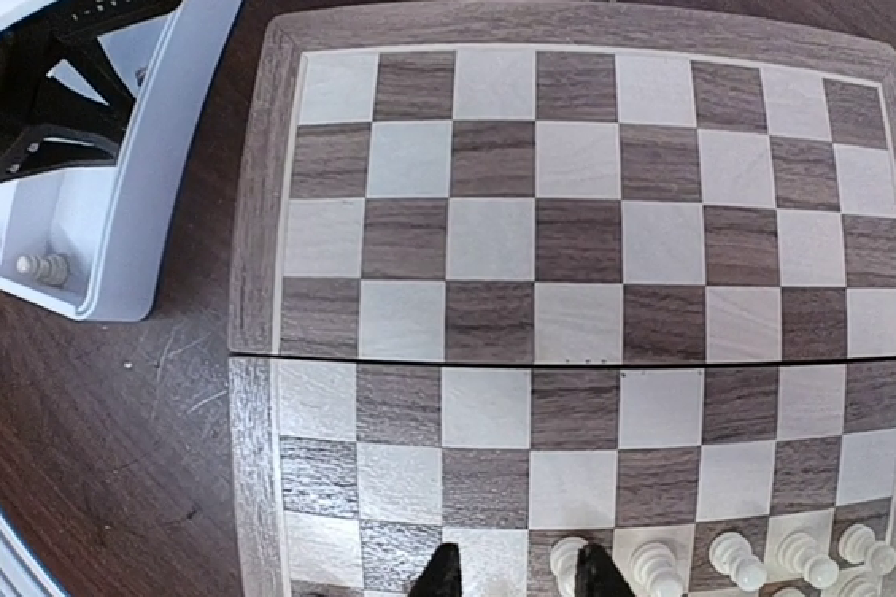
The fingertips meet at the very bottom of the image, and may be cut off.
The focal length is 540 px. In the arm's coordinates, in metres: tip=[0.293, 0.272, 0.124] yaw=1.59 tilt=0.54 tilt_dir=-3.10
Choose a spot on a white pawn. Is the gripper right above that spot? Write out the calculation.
White pawn: at (731, 554)
Where the gripper would land: (523, 472)
Error right in the picture ≈ 0.074 m
Error up in the picture ≈ -0.034 m
Picture right, in the arm's axes = (cos(yaw), sin(yaw)) = (cos(1.59), sin(1.59)) = (-0.019, 1.000)
Picture up, in the arm's axes = (-sin(yaw), cos(yaw)) = (-1.000, -0.019)
Move = error right × picture right + error up × picture up = 0.074 × (-0.019, 1.000) + (-0.034) × (-1.000, -0.019) = (0.033, 0.075) m
New position = tip + move = (0.293, 0.272) + (0.033, 0.075) = (0.326, 0.347) m
Length of the move = √(0.033² + 0.075²) = 0.082 m
Lined up (within 0.02 m)? 0.082 ≥ 0.02, so no
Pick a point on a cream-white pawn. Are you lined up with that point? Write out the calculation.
Cream-white pawn: at (858, 543)
Where the gripper would land: (523, 472)
Error right in the picture ≈ 0.133 m
Error up in the picture ≈ -0.042 m
Picture right, in the arm's axes = (cos(yaw), sin(yaw)) = (cos(1.59), sin(1.59)) = (-0.019, 1.000)
Picture up, in the arm's axes = (-sin(yaw), cos(yaw)) = (-1.000, -0.019)
Move = error right × picture right + error up × picture up = 0.133 × (-0.019, 1.000) + (-0.042) × (-1.000, -0.019) = (0.039, 0.134) m
New position = tip + move = (0.293, 0.272) + (0.039, 0.134) = (0.332, 0.406) m
Length of the move = √(0.039² + 0.134²) = 0.140 m
Lined up (within 0.02 m)? 0.140 ≥ 0.02, so no
